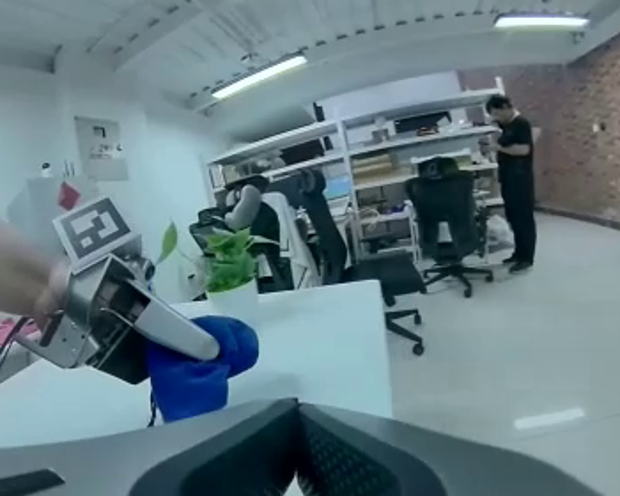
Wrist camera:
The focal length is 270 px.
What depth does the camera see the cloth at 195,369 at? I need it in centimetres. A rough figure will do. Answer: approximately 20 centimetres
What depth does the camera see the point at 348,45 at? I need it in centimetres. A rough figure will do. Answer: approximately 292 centimetres
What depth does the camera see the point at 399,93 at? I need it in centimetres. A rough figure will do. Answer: approximately 494 centimetres
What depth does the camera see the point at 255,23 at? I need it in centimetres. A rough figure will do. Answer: approximately 231 centimetres
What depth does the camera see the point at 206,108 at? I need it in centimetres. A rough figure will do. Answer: approximately 378 centimetres
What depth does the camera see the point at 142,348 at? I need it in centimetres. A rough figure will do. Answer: approximately 22 centimetres
